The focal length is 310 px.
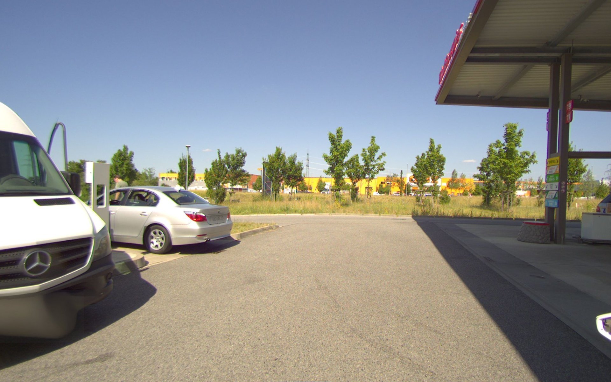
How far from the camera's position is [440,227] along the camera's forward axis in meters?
13.0

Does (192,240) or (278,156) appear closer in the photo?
(192,240)

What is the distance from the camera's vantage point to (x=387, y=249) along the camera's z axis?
795cm

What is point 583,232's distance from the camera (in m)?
9.69

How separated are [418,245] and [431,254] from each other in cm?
119

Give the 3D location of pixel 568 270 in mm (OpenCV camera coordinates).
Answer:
(5103, 1444, 6127)

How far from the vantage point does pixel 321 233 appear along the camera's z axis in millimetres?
10705

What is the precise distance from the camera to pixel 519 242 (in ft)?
30.6

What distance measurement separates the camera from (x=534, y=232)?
31.8 feet

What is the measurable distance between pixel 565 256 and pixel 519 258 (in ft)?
4.63

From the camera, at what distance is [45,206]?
10.9ft

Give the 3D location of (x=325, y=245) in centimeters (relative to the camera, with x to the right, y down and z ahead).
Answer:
(47, 134, 832)

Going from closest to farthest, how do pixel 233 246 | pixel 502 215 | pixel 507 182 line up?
pixel 233 246 < pixel 502 215 < pixel 507 182

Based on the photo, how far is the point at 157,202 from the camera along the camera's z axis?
7009 mm

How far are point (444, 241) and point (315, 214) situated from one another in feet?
39.3

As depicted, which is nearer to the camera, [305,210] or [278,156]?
[305,210]

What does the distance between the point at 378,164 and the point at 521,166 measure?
11.2 m

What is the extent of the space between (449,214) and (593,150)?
10552 millimetres

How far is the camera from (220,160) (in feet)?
96.5

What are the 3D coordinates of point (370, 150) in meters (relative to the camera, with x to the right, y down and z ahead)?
(5.73, -3.79, 28.55)

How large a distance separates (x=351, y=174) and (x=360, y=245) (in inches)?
953

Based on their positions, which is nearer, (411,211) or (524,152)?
(411,211)

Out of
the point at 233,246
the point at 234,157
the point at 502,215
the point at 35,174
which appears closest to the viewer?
the point at 35,174
